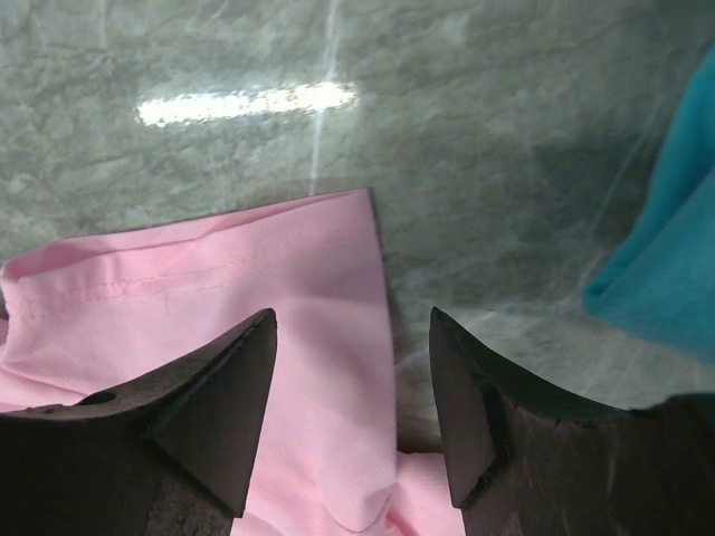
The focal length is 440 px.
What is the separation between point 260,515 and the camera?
7.99 inches

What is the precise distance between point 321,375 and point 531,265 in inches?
3.38

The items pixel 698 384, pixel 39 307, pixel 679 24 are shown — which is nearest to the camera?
pixel 679 24

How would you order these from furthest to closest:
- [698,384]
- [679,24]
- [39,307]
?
[39,307] > [698,384] > [679,24]

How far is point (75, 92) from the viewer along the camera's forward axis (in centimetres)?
15.4

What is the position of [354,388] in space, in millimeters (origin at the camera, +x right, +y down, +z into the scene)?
(-5, 46, 167)

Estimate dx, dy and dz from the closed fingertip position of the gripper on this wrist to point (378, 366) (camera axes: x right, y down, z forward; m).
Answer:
(0.010, 0.020, 0.018)

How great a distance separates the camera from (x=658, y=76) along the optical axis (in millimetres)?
120

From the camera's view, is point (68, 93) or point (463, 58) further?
point (68, 93)

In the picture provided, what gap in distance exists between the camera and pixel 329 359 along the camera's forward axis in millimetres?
165

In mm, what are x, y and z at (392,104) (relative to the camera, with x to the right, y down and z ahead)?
(8, -50, 136)

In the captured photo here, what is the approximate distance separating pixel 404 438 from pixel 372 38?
155 millimetres

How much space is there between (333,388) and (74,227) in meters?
0.124

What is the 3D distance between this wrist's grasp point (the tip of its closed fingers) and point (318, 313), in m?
0.018

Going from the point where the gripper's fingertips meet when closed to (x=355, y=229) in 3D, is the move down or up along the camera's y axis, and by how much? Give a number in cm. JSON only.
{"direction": "up", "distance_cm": 3.1}

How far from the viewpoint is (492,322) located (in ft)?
0.523

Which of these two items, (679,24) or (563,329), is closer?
(679,24)

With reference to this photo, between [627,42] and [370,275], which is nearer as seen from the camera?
[627,42]

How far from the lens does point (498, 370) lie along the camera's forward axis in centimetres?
9.2

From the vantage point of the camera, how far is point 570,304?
15.1cm

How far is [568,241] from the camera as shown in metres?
0.143

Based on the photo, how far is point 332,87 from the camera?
0.450 feet

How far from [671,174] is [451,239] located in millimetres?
64

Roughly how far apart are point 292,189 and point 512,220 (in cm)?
7.5

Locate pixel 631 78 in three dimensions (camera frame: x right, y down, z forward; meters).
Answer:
(0.074, -0.052, 0.121)

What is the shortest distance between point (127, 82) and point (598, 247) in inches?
6.57

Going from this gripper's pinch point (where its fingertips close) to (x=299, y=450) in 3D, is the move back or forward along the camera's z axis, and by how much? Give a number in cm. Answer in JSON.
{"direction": "forward", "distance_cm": 2.8}
